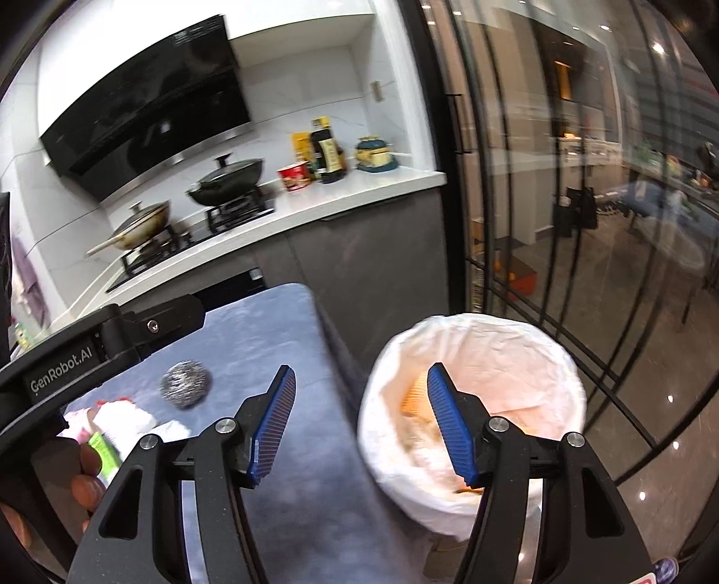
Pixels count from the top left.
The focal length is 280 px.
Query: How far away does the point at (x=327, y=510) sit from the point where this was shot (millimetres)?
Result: It's 200 millimetres away.
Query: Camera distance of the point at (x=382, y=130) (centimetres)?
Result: Maybe 106.1 centimetres.
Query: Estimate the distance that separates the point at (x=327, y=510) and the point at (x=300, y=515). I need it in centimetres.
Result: The distance is about 2.6 centimetres.
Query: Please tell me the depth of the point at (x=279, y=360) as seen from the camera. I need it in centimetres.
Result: Approximately 37.4 centimetres.
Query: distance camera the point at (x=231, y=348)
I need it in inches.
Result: About 16.4 inches.
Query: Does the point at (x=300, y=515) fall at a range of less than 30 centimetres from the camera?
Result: Yes
